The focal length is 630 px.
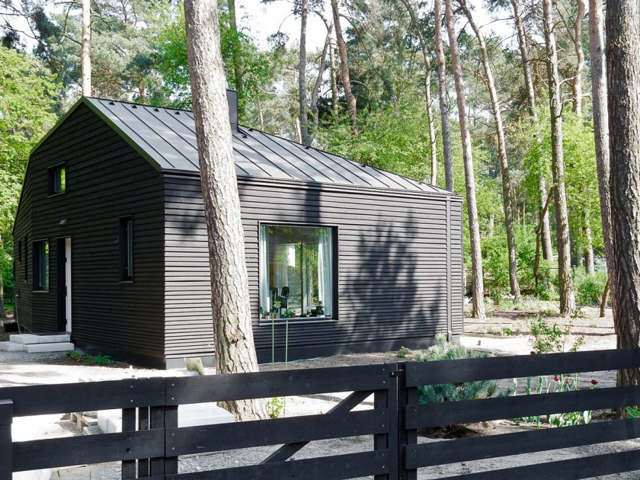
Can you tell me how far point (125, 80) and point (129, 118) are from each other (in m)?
17.5

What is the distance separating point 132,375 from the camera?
8812 millimetres

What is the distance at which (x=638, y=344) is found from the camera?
5.65 m

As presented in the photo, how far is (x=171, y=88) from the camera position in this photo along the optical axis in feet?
81.8

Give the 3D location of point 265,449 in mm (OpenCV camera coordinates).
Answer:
(-487, 1878, 5625)

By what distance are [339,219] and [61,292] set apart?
6.23m

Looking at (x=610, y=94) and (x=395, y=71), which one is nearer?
(x=610, y=94)

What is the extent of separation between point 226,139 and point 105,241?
5834mm

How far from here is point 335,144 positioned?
79.8ft

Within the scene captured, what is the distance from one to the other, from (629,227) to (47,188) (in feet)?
40.2

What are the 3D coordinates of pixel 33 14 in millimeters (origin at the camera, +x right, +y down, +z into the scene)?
(-10845, -8534, 23828)

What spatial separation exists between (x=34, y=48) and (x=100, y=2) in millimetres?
4597

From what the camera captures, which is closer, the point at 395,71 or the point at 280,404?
the point at 280,404

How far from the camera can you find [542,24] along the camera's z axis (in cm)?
2388

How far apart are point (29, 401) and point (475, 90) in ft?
106

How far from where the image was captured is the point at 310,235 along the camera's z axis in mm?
11516

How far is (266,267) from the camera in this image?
35.9 feet

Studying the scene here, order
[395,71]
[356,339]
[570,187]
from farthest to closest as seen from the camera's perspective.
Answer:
[395,71] → [570,187] → [356,339]

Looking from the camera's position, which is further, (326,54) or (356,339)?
(326,54)

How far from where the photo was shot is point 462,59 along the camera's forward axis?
2561 centimetres

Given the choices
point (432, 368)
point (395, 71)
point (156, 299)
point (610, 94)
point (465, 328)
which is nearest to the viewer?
point (432, 368)

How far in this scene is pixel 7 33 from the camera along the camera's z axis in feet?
76.7

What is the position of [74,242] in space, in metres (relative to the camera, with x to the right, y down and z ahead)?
(-4.99, 0.05, 12.77)
